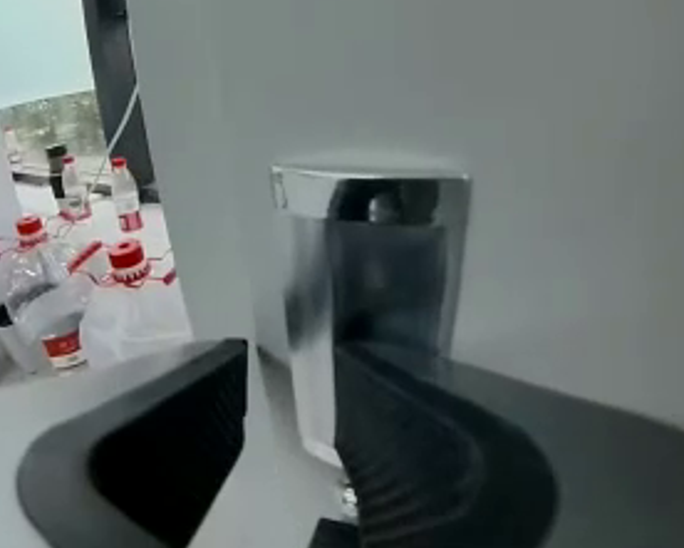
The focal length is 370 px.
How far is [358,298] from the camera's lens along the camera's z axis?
0.348 ft

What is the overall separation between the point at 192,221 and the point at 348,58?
6.4cm

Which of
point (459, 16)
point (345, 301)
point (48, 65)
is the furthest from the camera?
point (48, 65)

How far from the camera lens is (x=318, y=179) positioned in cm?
9.2

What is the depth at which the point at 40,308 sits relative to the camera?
801 millimetres

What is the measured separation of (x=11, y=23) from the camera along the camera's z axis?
3.227 ft

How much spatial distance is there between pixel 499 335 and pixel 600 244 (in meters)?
0.040

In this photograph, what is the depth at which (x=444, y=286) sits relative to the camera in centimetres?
10.1

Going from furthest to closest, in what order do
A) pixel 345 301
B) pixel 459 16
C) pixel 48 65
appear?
pixel 48 65 → pixel 345 301 → pixel 459 16

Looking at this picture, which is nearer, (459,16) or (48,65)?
(459,16)

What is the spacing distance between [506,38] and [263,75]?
2.36 inches

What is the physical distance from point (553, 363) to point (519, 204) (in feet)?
0.155

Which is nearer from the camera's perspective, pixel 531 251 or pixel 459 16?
pixel 459 16

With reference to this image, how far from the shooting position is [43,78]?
3.520 ft

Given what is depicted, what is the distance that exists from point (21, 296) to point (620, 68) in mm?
1131

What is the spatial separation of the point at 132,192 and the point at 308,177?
3.141 feet

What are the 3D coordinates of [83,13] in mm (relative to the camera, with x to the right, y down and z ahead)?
(-782, -746, 771)

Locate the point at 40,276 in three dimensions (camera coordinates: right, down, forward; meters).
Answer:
(-0.742, 0.050, 0.779)

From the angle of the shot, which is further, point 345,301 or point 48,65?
point 48,65

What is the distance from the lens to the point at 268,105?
0.292ft

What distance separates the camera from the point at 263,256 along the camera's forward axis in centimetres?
10.8

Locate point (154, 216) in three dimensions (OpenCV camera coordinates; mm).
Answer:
(-551, -148, 1016)

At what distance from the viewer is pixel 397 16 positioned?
0.059 m
